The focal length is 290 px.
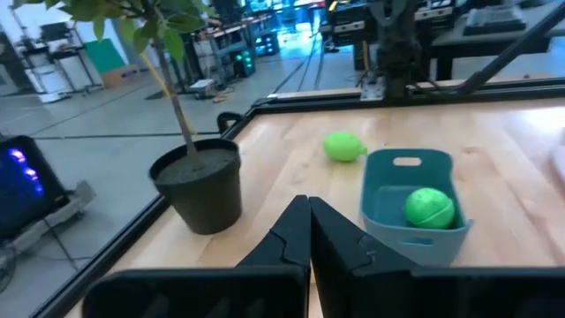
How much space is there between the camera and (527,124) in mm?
504

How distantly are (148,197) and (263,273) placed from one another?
2309mm

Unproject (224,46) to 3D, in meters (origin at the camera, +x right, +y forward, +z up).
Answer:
(-1.020, 4.838, 1.960)

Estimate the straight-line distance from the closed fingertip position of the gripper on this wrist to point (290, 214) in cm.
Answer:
2.2

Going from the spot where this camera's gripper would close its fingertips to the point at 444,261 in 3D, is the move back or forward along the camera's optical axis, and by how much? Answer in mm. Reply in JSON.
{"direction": "forward", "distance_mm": 169}

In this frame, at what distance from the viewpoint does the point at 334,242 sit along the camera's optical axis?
7.1cm

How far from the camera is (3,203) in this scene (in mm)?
1704

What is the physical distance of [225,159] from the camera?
1.289ft

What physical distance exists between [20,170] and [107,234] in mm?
669

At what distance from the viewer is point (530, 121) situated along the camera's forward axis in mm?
509

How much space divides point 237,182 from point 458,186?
0.996 feet

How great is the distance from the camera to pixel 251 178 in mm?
503

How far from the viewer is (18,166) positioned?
176.7cm

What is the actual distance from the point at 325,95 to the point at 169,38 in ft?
1.790

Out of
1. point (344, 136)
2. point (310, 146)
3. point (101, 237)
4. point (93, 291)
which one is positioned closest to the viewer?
point (93, 291)

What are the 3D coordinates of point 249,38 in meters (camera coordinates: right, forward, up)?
(-0.627, 5.053, 2.187)

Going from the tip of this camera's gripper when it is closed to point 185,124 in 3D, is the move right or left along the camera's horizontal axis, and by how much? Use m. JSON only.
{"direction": "left", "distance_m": 0.134}

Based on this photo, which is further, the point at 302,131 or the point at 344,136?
the point at 302,131

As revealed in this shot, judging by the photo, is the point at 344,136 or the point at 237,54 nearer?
the point at 344,136

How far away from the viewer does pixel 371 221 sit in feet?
0.913

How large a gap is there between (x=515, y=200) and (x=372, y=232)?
20.8cm

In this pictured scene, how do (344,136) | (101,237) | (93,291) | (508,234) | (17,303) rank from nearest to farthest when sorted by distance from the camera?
(93,291), (508,234), (344,136), (17,303), (101,237)

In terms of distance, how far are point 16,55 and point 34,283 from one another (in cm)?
513.8

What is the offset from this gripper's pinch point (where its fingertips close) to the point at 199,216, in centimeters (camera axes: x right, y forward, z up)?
(-12.0, 25.7, -5.1)

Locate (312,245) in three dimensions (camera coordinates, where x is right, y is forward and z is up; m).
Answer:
(0.009, 0.088, -0.026)

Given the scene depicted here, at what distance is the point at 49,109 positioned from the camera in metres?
5.016

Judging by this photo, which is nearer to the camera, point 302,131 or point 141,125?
point 302,131
